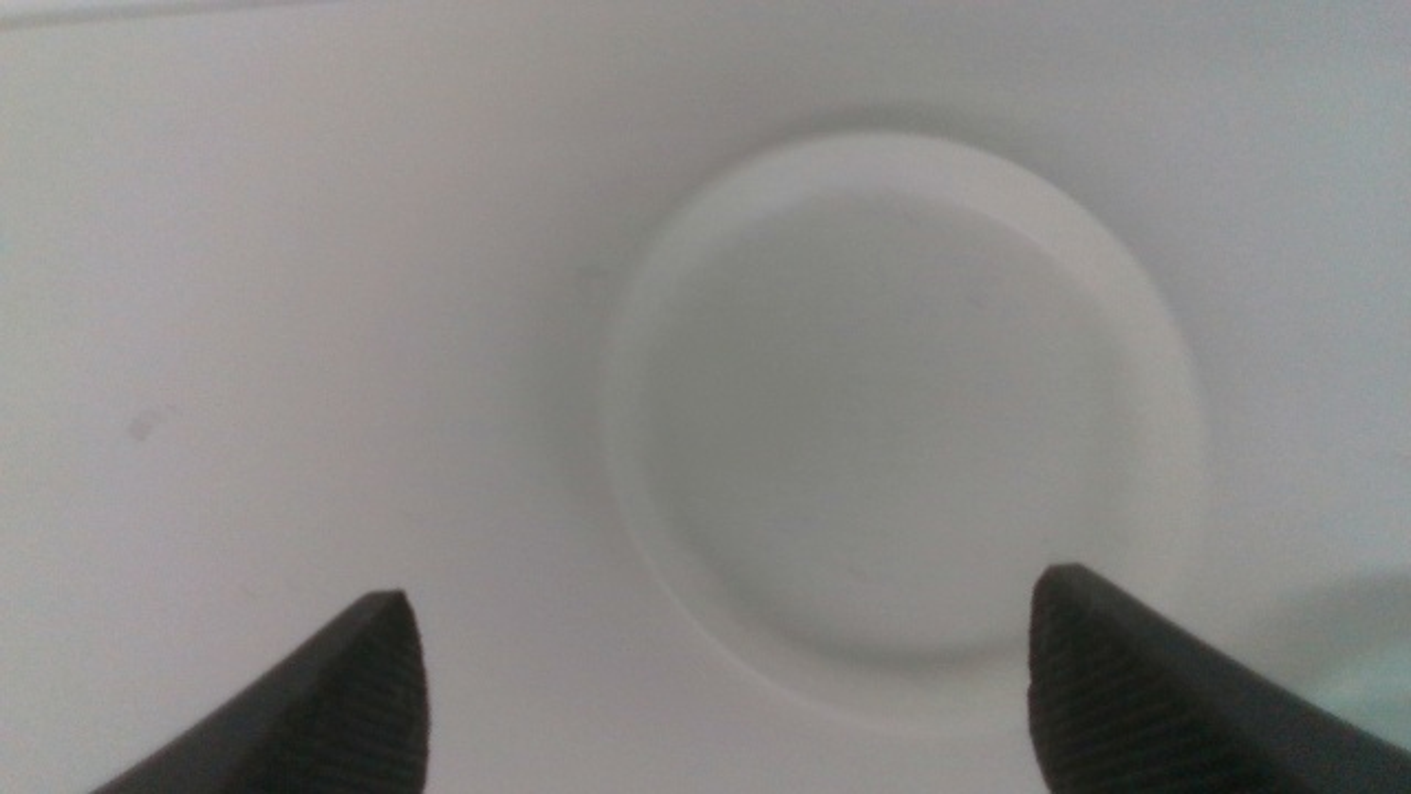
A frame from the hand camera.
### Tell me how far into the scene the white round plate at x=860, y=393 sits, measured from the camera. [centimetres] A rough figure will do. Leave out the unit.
33

